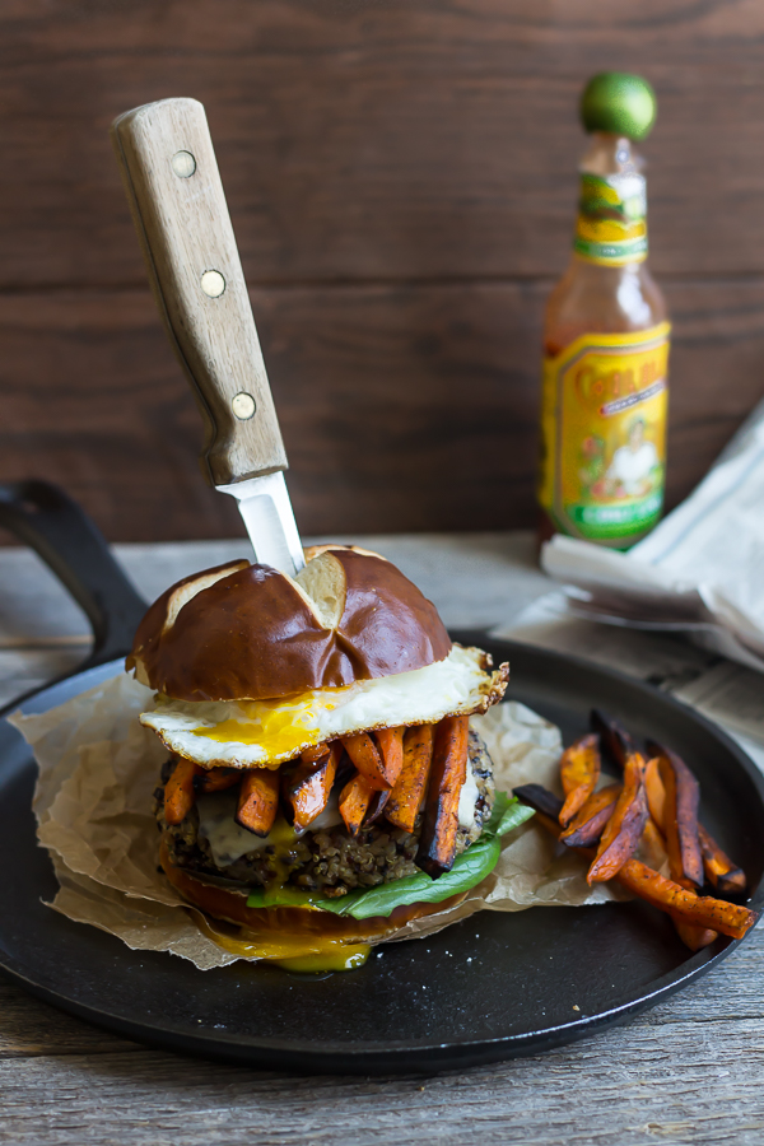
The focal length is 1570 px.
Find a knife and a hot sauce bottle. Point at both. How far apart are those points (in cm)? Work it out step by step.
Knife: pixel (206, 313), depth ≈ 48.1 cm
Hot sauce bottle: pixel (608, 339), depth ≈ 72.1 cm
Difference across the image ≈ 16.0 cm
Depth difference = 72.1 - 48.1 = 24.0 cm
Straight-line distance = √(difference across the image² + depth difference²) = √(16.0² + 24.0²) = 28.8 cm
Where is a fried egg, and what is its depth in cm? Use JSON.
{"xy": [321, 713], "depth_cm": 48.2}
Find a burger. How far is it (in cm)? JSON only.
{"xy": [318, 751], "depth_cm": 47.9}
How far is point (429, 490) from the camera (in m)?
0.864
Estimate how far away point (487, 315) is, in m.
0.818
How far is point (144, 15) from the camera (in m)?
0.738
